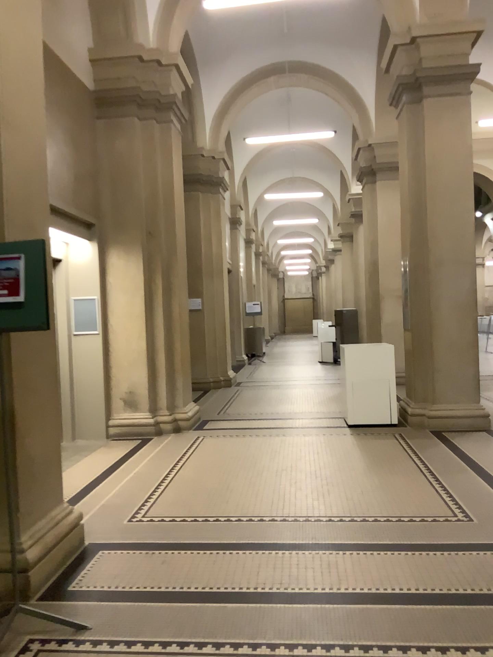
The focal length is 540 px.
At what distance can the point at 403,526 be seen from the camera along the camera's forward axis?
141 inches

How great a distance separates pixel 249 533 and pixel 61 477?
1.29m

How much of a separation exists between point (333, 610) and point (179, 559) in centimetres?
103

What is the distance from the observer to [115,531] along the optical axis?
3.69 m

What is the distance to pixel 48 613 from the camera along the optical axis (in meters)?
2.60

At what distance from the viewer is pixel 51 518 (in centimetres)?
325

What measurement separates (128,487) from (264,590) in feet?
6.69

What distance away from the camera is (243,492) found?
4.32 m

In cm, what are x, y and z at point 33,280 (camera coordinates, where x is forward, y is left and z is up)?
(240, 94, 21)

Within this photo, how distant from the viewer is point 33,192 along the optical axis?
3098 millimetres

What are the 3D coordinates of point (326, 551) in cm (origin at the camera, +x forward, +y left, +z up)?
(327, -47, -135)

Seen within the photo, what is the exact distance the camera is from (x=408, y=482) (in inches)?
172

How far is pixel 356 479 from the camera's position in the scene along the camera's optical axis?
14.7 ft

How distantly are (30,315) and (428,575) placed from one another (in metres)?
2.44

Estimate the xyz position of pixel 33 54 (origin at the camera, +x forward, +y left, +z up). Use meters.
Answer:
(3.07, 1.20, 1.53)

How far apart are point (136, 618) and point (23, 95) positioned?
9.13 feet

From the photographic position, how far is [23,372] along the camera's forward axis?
298 centimetres
